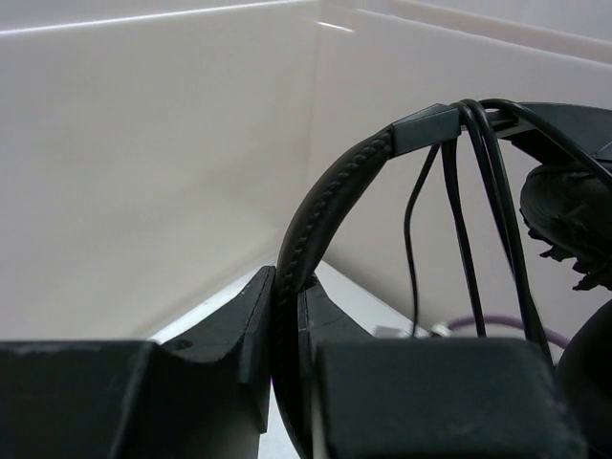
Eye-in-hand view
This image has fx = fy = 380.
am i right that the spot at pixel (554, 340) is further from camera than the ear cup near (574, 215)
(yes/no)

yes

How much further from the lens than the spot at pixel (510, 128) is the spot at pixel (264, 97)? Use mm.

526

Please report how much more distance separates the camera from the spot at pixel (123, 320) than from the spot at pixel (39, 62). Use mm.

279

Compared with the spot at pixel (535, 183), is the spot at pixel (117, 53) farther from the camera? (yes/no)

yes

